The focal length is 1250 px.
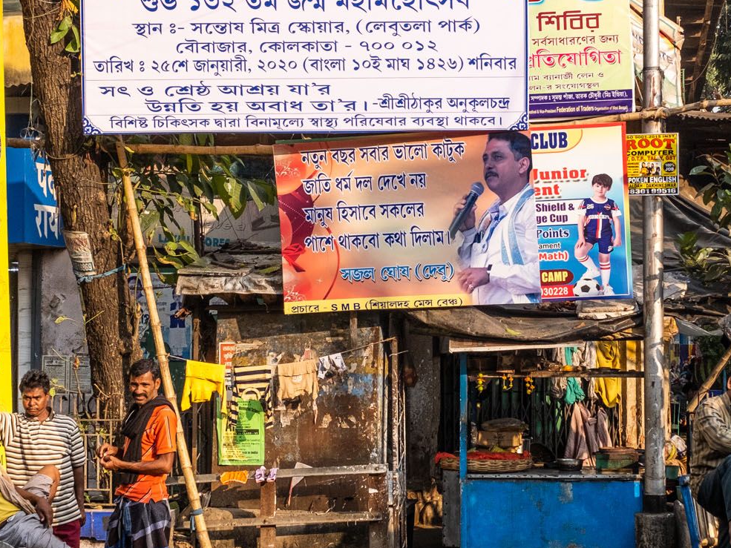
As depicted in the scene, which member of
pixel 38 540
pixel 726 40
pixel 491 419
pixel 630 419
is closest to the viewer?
pixel 38 540

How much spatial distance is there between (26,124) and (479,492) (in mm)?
7309

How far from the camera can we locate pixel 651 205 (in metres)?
9.42

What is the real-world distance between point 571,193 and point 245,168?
4196mm

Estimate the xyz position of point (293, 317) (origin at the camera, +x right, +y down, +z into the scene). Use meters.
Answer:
(-0.57, 0.34, 9.92)

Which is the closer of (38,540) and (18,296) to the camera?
(38,540)

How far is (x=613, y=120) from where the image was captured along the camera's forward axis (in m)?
9.56

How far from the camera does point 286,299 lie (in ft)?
30.8

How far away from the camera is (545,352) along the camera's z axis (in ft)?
40.6

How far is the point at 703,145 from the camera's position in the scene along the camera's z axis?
17.3 meters

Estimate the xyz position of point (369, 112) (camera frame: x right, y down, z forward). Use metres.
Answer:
(0.03, -1.16, 9.00)

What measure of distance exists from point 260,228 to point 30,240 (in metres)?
2.82

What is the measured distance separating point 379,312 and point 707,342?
6053 mm

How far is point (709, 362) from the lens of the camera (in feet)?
47.1

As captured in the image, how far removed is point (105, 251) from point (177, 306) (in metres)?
3.02

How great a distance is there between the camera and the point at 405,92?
9.03m

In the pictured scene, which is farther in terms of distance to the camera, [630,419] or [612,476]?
[630,419]

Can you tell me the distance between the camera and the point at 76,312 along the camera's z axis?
1438 cm

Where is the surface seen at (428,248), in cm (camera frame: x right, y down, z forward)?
(47, -19, 937)

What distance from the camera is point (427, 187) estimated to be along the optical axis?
936 centimetres

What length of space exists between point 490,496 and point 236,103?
3.66 m

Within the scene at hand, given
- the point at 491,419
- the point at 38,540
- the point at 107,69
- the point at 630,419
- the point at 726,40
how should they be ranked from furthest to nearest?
1. the point at 726,40
2. the point at 630,419
3. the point at 491,419
4. the point at 107,69
5. the point at 38,540

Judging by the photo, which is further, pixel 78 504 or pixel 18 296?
pixel 18 296
